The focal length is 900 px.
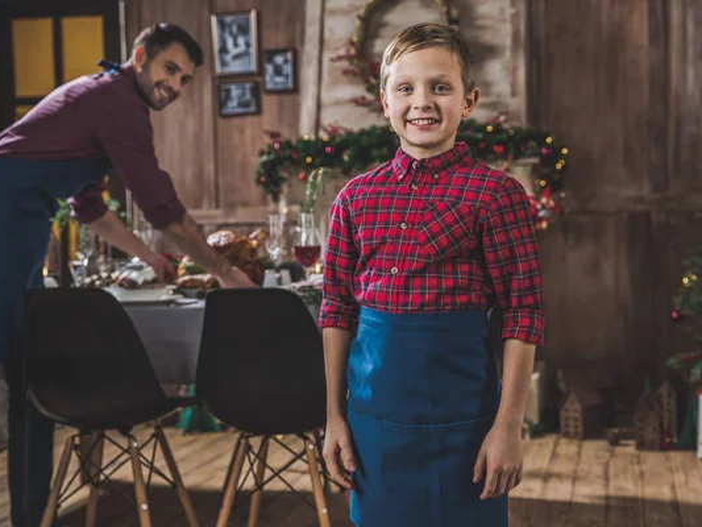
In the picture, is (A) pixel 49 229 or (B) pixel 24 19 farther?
(B) pixel 24 19

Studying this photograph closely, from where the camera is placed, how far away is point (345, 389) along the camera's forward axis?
1.41 m

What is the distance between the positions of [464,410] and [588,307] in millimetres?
3787

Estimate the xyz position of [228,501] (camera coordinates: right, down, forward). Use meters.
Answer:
(-0.36, 0.69, 2.63)

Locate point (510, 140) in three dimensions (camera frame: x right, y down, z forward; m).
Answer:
(0.81, -0.62, 4.60)

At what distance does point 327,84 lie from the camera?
5096mm

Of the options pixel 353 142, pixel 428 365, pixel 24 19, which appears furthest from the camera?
pixel 24 19

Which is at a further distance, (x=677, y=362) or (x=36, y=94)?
(x=36, y=94)

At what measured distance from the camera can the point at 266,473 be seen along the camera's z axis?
3806mm

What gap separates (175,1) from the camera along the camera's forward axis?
5.35 metres

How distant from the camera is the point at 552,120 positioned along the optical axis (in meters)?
4.90

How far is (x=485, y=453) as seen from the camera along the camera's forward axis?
1.29 m

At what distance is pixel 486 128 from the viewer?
463 cm

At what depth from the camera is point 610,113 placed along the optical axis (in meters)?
4.86

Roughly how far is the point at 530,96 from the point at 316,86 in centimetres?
118

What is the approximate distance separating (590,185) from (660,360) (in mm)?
1010

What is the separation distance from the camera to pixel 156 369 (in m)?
2.80

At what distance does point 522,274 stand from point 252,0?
433 centimetres

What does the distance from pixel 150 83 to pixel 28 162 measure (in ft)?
1.51

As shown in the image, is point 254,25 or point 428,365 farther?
point 254,25

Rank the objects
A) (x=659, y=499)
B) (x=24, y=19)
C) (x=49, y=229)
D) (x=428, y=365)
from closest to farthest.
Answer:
1. (x=428, y=365)
2. (x=49, y=229)
3. (x=659, y=499)
4. (x=24, y=19)

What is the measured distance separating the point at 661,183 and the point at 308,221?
2.61m

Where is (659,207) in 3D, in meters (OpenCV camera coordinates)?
(1.63, -0.30, 4.80)
